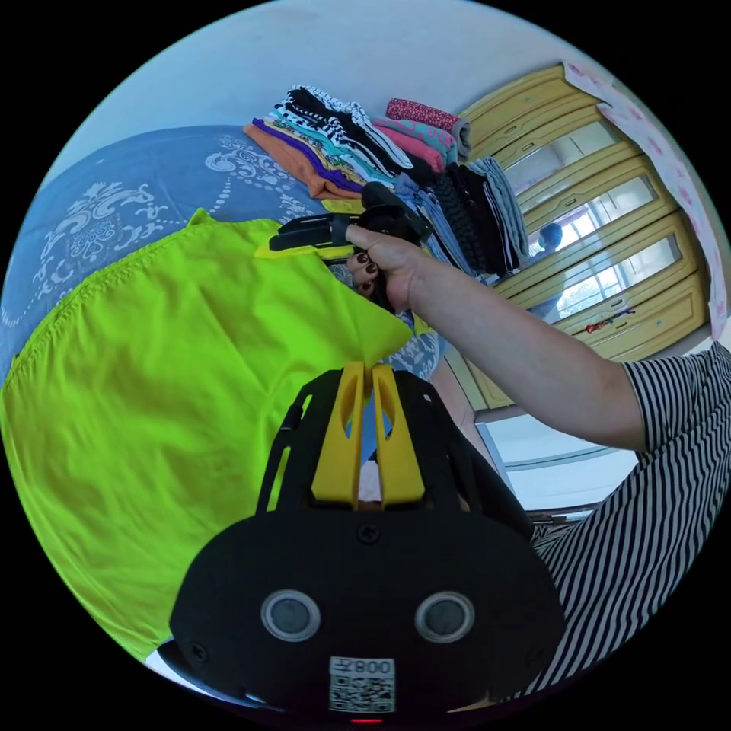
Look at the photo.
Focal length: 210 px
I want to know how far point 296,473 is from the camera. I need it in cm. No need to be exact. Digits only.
7

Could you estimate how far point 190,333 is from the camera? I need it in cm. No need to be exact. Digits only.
23

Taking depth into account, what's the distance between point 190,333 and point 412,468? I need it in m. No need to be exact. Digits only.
0.32

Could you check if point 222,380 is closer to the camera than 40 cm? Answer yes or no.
Yes.

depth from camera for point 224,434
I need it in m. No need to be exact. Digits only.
0.23

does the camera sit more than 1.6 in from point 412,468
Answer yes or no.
Yes.

